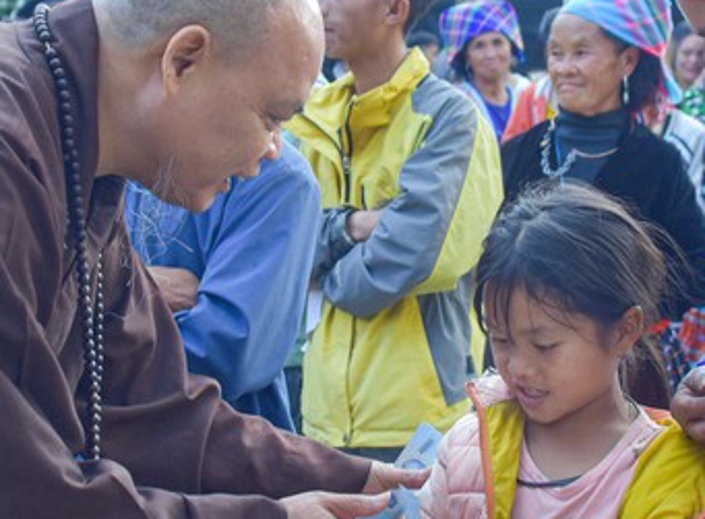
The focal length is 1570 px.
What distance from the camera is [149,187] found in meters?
2.15

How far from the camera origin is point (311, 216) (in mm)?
2991

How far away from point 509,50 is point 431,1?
13.5ft

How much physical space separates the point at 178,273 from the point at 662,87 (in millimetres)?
1948

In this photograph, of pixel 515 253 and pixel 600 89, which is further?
pixel 600 89

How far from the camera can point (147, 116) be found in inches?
81.1

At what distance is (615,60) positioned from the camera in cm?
425

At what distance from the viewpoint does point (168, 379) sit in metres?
2.44

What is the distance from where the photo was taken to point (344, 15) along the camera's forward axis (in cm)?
383

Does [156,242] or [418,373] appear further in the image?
[418,373]

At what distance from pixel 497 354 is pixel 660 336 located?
1.33 meters

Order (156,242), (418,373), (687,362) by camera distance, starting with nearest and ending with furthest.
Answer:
(156,242)
(418,373)
(687,362)

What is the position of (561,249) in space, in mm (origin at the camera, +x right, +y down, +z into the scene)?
(335, -16, 2510)

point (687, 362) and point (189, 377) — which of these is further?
point (687, 362)

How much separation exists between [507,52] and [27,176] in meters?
6.38

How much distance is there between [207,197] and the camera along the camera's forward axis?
7.06 feet

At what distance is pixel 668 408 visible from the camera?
2.62m

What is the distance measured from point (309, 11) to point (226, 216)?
877 mm

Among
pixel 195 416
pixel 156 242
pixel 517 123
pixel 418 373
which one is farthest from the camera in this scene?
pixel 517 123

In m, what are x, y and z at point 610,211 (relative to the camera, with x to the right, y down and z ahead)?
(0.43, -0.08, 2.60)

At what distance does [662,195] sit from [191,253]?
156cm

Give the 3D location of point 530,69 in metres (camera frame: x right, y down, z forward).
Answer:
(1.56, -1.67, 13.82)

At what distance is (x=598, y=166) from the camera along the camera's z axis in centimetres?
412
